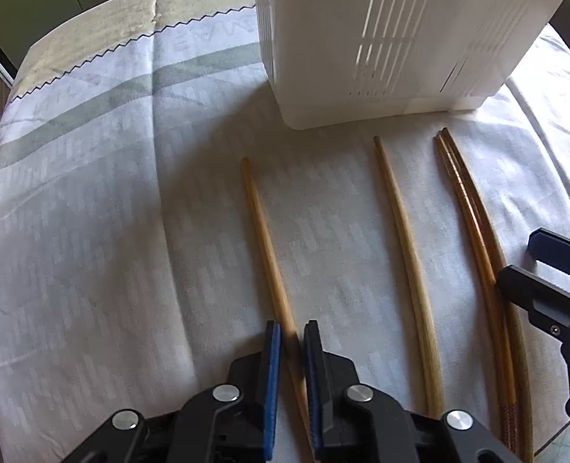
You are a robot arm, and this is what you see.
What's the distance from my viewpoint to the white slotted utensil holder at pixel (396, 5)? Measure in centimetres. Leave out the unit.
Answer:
8.8
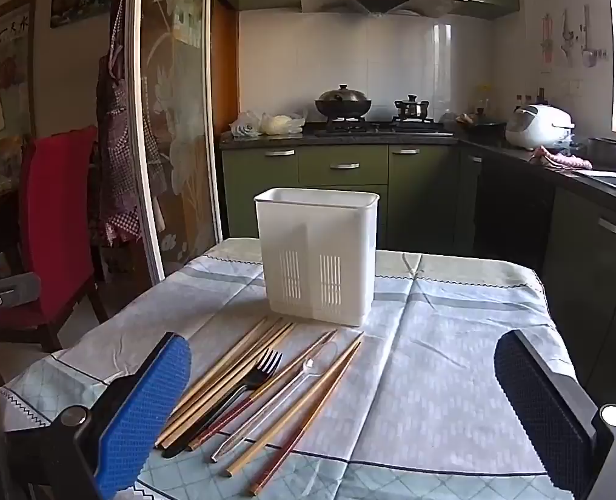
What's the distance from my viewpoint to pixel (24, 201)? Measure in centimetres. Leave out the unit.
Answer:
81.3
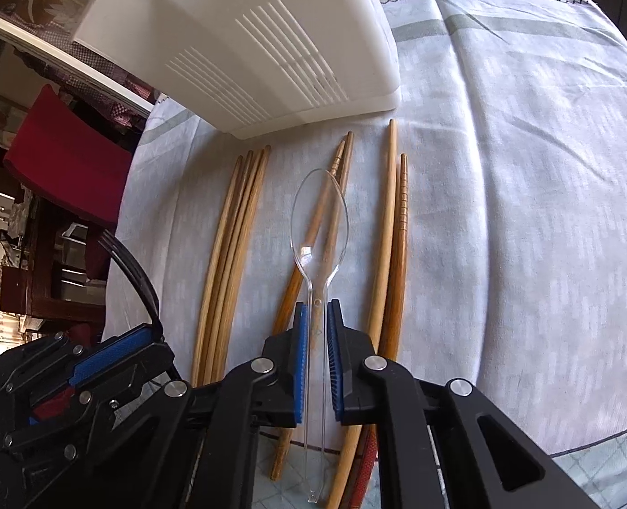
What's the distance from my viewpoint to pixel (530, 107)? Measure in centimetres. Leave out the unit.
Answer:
10.5
